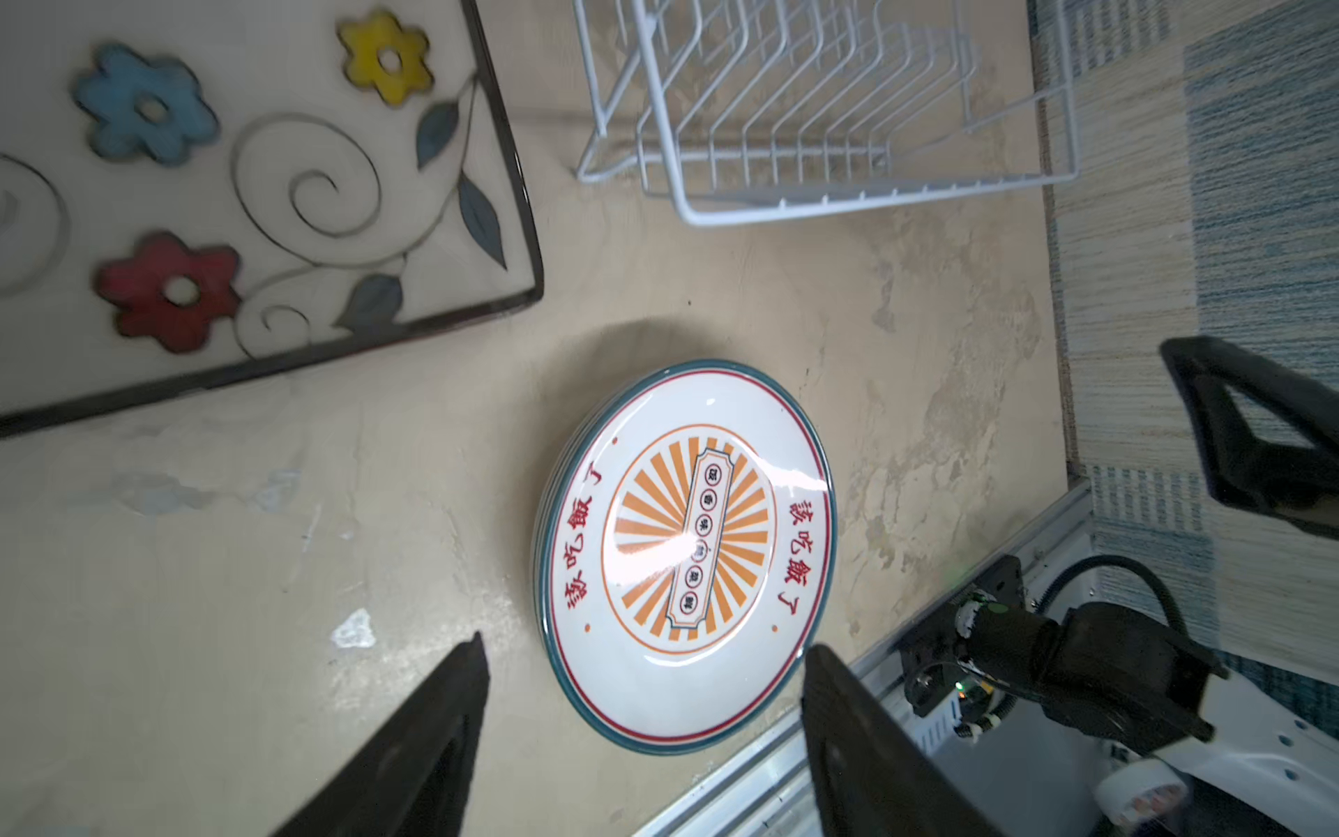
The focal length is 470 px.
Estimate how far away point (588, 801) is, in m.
0.27
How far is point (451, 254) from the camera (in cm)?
19.2
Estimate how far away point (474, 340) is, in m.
0.23
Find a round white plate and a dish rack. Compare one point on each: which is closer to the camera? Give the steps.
Round white plate: pixel (685, 527), depth ~ 27.7 cm
Dish rack: pixel (806, 109), depth ~ 34.2 cm
Comparison: 27.7 < 34.2
Answer: round white plate
